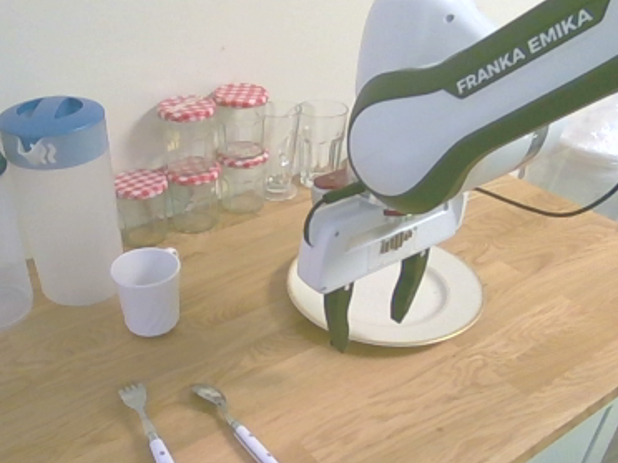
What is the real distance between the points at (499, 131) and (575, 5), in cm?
7.5
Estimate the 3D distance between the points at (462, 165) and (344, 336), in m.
0.29
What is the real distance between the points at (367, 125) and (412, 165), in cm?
4.3
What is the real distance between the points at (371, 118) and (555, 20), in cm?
12.6
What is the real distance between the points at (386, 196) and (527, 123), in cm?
10.8
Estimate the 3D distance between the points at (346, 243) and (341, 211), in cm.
3.2
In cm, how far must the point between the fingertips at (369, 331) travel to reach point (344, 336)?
5.4
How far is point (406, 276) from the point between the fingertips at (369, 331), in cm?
7.2
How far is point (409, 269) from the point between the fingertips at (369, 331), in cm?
8.1
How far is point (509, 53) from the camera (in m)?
0.37
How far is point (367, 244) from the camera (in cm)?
61.4
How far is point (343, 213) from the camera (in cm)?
58.1
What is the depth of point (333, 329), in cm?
68.8
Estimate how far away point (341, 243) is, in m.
0.59
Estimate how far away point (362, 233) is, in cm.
60.5
